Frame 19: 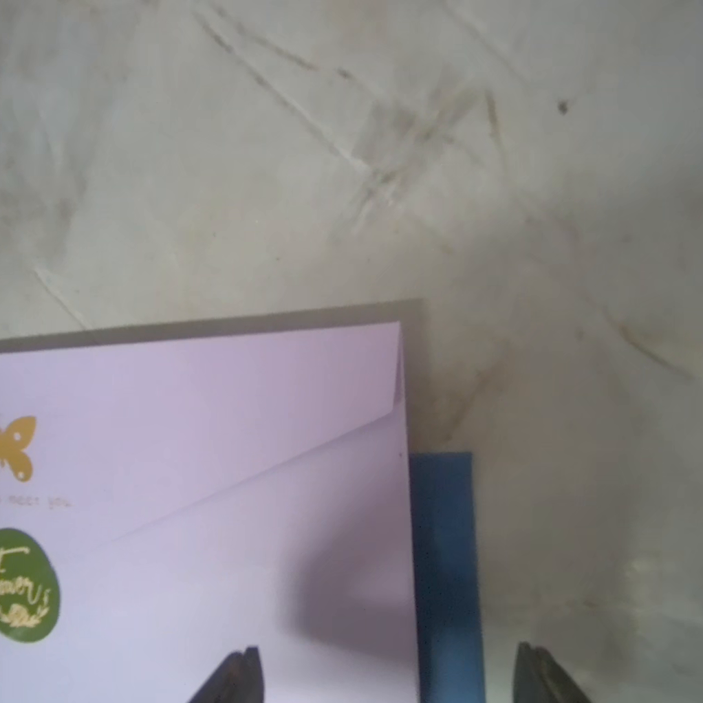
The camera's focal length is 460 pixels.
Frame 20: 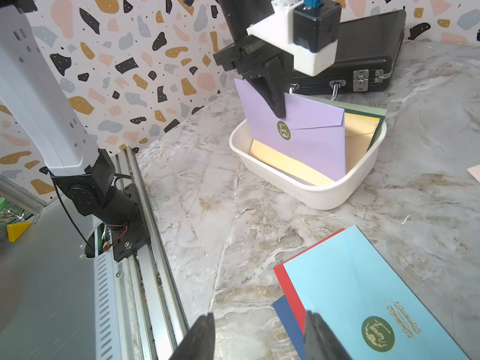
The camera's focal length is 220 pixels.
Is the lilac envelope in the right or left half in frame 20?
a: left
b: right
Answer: b
